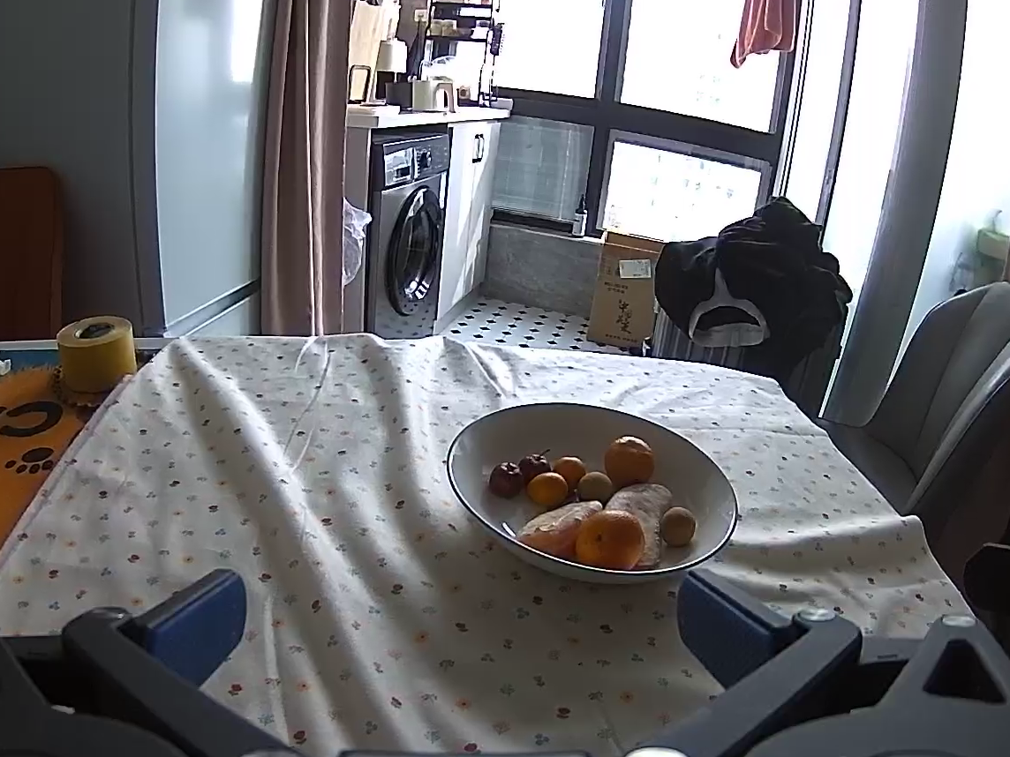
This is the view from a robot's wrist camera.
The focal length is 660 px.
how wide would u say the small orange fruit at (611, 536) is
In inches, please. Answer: It's about 1.7 inches across.
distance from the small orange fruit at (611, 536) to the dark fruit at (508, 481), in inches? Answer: About 4.0 inches apart.
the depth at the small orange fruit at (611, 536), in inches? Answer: Looks like 15.1 inches.
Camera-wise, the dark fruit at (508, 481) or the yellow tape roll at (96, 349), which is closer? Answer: The dark fruit sits closer.
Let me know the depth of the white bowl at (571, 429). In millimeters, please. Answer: About 522 millimeters.
